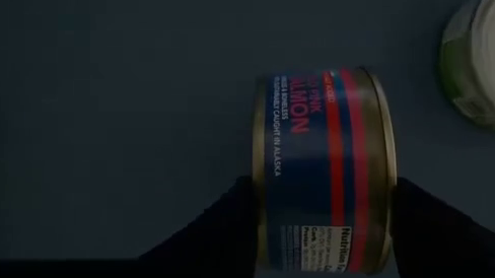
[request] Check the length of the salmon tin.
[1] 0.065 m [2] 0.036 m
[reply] [1] 0.065 m
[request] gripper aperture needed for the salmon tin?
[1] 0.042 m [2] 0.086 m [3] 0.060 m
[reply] [1] 0.042 m
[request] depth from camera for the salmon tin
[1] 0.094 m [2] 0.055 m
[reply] [1] 0.094 m
